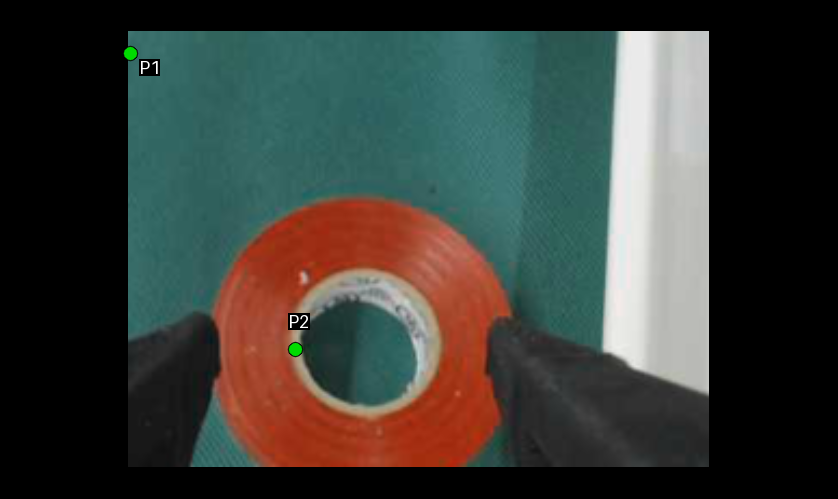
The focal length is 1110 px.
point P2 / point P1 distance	10.0 centimetres
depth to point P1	30.4 centimetres
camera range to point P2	26.4 centimetres
